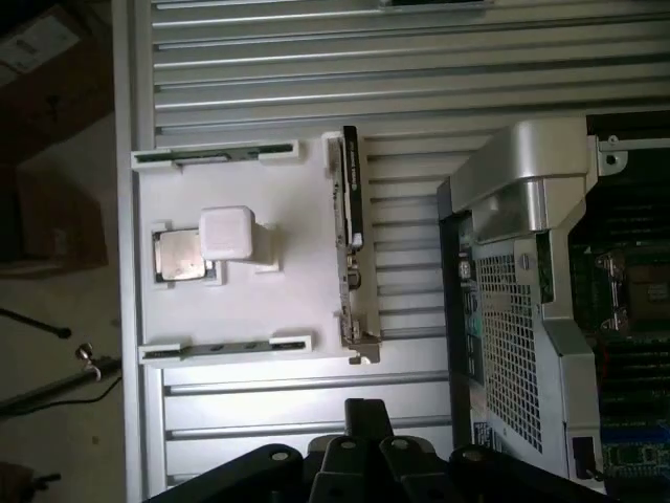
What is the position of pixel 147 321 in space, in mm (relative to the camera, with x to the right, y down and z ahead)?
(-166, 57, 364)

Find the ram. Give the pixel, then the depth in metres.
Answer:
(229, 154), 0.353 metres

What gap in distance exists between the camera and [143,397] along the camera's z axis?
0.370 metres

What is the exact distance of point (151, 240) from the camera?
35.6cm

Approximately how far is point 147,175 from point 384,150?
0.710ft

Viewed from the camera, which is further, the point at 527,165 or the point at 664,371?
the point at 664,371

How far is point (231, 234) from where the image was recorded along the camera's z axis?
22.3cm

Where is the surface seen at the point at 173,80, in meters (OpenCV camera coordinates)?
(-0.151, -0.165, 0.384)

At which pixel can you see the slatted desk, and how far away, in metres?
(272, 403), 0.364 metres

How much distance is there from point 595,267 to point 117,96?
17.96 inches

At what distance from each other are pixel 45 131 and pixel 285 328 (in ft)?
4.039

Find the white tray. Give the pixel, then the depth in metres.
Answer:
(293, 304), 0.362 metres

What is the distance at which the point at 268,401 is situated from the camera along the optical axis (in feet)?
1.197

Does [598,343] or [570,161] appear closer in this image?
[570,161]

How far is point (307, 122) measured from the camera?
0.380 meters

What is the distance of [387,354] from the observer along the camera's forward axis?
36.6 cm

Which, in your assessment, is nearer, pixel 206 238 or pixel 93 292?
pixel 206 238

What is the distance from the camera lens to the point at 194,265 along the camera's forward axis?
13.84 inches

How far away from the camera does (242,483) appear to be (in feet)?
0.292

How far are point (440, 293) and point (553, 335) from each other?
161 millimetres
